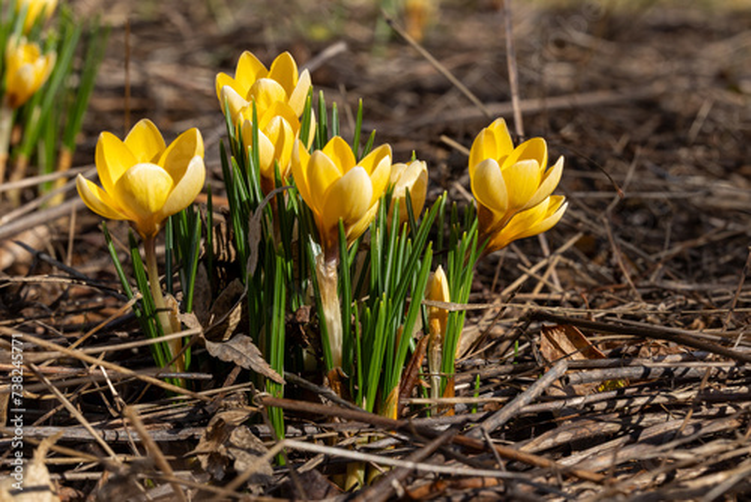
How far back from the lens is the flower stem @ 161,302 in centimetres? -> 32.1 cm
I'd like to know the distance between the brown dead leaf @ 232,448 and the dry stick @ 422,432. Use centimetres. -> 5.7 cm
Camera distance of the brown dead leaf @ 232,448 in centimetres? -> 31.0 cm
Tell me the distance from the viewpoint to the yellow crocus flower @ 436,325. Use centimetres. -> 32.8 cm
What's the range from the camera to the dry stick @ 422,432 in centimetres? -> 30.7 cm
